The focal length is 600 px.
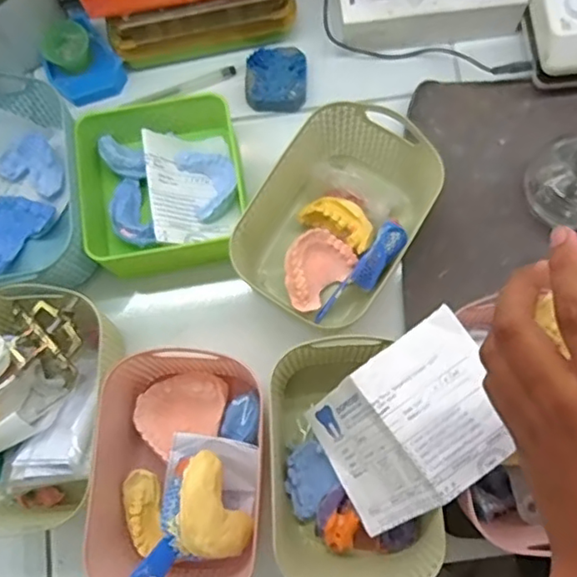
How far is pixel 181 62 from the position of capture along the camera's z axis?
576 mm

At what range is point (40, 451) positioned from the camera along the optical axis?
17.18 inches

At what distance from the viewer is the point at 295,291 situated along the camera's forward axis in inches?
19.53

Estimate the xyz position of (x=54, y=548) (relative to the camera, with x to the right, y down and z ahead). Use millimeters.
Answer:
(-190, 211, 490)

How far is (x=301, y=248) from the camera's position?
49.0 cm

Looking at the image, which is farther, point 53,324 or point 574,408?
point 53,324

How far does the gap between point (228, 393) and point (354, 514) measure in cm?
13.4

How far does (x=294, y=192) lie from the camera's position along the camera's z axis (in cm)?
52.3

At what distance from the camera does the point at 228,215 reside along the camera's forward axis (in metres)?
0.525

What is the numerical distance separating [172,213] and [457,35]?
0.322m

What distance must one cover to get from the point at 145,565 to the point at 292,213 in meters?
0.299

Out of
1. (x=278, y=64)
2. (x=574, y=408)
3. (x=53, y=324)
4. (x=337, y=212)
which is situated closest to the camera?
(x=574, y=408)

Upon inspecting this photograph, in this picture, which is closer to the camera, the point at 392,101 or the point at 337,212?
the point at 337,212

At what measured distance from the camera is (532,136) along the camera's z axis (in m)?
0.543

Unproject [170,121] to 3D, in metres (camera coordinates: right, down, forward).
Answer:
(-0.104, -0.148, 0.532)

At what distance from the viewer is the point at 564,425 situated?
10.87 inches

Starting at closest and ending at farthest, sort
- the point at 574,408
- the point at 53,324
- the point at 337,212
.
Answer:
the point at 574,408
the point at 53,324
the point at 337,212

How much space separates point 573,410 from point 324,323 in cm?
25.8

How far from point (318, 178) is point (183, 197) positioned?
4.60 inches

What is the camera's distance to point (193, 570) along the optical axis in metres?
0.463

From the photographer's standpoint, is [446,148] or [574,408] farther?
[446,148]

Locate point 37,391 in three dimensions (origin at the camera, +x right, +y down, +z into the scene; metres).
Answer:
(-0.201, 0.082, 0.482)

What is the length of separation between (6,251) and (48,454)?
0.190 meters
